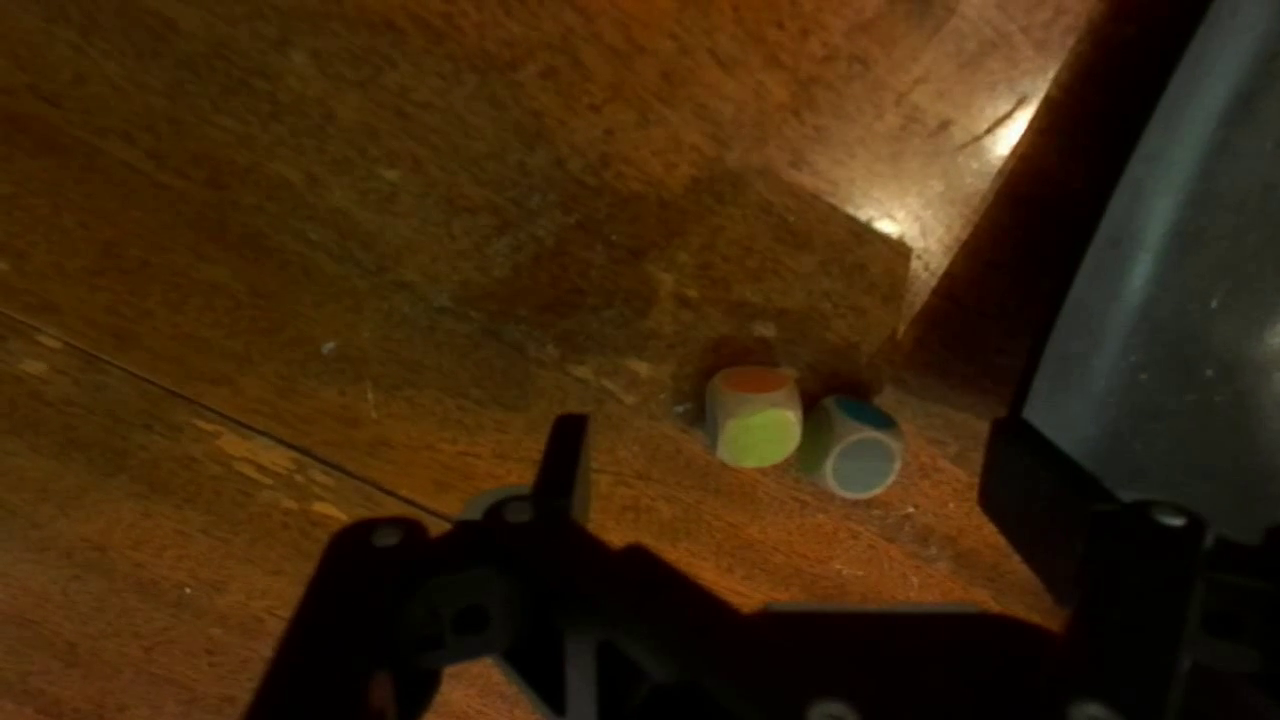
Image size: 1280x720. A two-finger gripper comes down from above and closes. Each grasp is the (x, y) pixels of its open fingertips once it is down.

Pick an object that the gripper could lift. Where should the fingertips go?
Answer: [[731, 515], [776, 285]]

